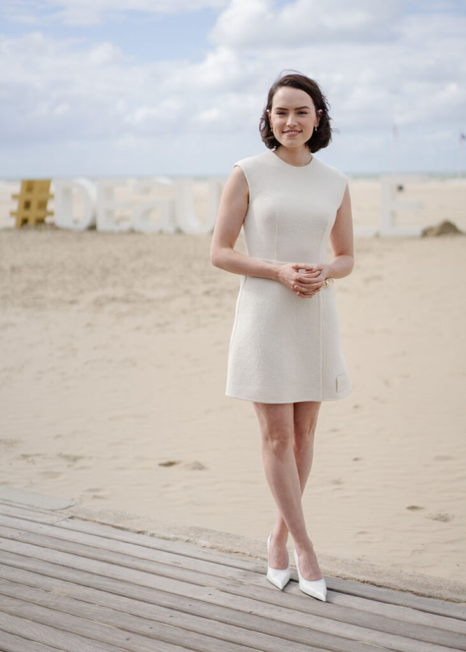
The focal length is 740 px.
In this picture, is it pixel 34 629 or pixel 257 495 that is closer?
pixel 34 629

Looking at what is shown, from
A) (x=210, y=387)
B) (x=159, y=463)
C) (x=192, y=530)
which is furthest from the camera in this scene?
(x=210, y=387)

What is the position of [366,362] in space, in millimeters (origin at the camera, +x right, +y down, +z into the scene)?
(1324, 363, 7348)

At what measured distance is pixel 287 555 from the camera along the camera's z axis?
109 inches

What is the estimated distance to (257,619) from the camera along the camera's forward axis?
95.7 inches

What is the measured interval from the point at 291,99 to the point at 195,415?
3.77 meters

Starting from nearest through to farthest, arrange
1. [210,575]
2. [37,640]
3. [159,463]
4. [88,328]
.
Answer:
[37,640] → [210,575] → [159,463] → [88,328]

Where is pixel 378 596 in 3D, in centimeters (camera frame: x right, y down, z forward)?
(51, 95, 262)

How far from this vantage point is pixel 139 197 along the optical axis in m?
34.4

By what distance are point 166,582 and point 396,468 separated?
2.47m

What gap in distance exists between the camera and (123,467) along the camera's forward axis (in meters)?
4.86

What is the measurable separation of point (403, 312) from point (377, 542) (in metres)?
6.03

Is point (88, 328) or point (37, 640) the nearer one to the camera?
point (37, 640)

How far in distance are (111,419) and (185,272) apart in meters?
6.74

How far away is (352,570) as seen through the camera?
286 centimetres

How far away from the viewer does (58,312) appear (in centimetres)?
970

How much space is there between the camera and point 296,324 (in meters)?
2.64

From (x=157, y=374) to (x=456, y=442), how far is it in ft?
9.85

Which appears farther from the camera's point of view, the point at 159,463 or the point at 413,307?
the point at 413,307

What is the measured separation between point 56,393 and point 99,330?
2287 millimetres

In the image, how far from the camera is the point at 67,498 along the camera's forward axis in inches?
167

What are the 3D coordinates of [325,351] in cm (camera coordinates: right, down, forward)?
(33, 9, 269)

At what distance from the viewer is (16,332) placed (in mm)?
8750
